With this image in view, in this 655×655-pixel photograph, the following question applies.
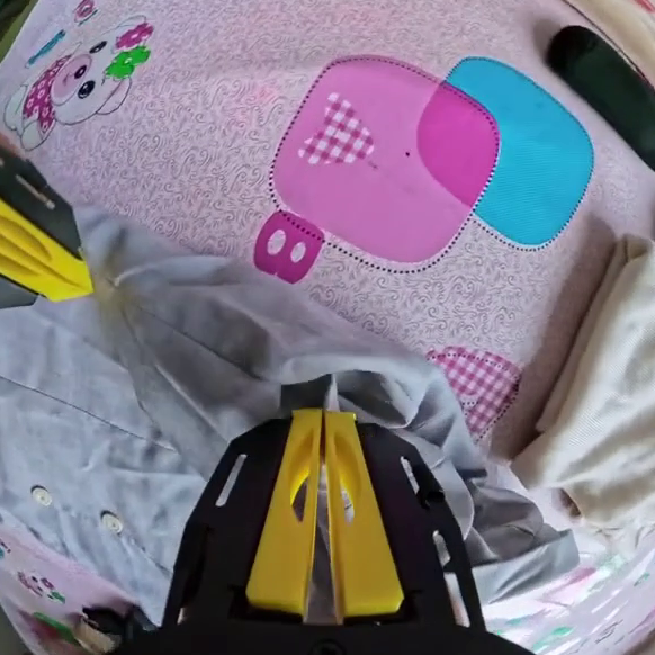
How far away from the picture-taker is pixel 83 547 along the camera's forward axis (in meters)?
0.230

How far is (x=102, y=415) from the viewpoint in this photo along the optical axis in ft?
0.703

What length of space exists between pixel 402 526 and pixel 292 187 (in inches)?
7.80

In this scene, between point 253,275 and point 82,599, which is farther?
point 82,599

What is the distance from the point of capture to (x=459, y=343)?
0.217m

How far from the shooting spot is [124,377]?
0.692ft

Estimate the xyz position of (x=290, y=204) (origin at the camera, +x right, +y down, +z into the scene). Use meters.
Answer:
(-0.023, -0.081, 0.201)

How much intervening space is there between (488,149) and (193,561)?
10.62 inches

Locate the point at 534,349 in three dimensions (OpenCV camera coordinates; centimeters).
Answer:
(16.1, 0.9, 21.7)

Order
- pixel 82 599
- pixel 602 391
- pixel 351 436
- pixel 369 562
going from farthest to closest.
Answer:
pixel 82 599 > pixel 602 391 > pixel 351 436 > pixel 369 562

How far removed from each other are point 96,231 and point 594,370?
1.239 ft

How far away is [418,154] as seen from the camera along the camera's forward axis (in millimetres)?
195

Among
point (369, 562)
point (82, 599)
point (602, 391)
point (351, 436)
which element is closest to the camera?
point (369, 562)

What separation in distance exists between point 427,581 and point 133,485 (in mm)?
270

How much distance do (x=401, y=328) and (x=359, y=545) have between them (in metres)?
0.169

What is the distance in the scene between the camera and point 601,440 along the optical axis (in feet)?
0.669

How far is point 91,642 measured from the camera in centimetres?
25.7

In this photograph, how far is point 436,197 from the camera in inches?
7.91

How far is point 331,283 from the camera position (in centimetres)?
20.9

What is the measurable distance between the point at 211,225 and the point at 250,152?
5.5 cm

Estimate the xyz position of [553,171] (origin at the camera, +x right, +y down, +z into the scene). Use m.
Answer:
(0.167, -0.129, 0.195)

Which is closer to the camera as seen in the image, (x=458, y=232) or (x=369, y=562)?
(x=369, y=562)

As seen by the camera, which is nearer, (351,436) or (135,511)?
(351,436)
